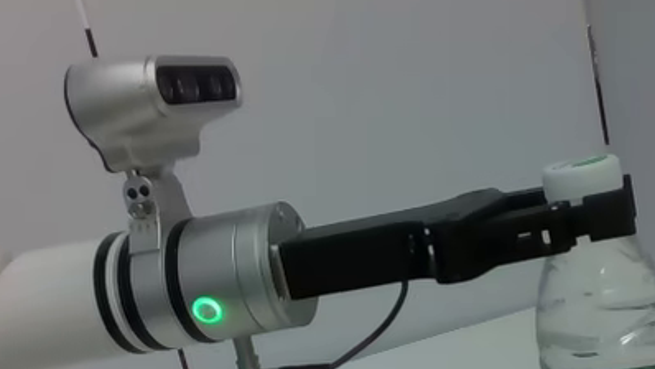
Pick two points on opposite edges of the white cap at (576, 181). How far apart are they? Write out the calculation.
Actual span ~ 3.1 cm
Endpoints: (543, 188), (620, 172)
Span in pixels = sqrt((620 - 543)**2 + (188 - 172)**2) = 79 px
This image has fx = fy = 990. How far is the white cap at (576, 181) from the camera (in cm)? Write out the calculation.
Distance from the camera = focal length * actual span / span in pixels = 990 * 3.1 / 79 = 38.8 cm
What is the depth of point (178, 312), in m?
0.44
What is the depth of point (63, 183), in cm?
76.2
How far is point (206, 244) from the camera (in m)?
0.44
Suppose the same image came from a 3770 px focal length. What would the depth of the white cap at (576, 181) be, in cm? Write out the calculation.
Distance from the camera = focal length * actual span / span in pixels = 3770 * 3.1 / 79 = 147.9 cm
